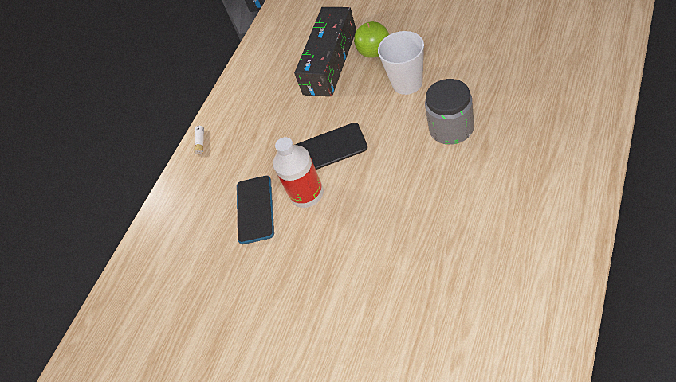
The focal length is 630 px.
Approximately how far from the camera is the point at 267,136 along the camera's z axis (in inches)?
50.64

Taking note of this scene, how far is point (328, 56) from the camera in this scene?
128.1cm

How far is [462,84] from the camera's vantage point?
1.118 metres

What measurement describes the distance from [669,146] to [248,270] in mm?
1610

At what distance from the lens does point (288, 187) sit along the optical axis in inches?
43.97

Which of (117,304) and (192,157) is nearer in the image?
(117,304)

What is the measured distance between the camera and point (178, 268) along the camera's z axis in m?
1.150

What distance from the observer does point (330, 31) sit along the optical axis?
1.322m

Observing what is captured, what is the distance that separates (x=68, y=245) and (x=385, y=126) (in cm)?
167.1

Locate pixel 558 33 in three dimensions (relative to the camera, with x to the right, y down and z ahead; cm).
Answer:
(44.5, -31.8, 126.8)

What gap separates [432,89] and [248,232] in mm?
423

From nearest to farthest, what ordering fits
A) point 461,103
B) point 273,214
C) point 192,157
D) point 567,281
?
point 567,281, point 461,103, point 273,214, point 192,157

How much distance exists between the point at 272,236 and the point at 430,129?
0.353m

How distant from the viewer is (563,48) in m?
1.243

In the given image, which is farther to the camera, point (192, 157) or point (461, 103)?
point (192, 157)

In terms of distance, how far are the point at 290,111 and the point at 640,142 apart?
1375mm

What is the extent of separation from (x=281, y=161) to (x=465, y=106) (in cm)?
33.8

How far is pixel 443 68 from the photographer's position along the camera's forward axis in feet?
4.216

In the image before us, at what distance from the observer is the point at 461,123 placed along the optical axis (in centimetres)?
112.2

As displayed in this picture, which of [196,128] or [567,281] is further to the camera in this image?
[196,128]

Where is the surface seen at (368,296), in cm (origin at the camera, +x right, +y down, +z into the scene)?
(5.1, 17.4, 103.5)

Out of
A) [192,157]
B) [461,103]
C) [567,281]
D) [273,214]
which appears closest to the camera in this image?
[567,281]

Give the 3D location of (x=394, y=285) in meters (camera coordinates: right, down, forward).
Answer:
(0.093, 0.156, 1.036)
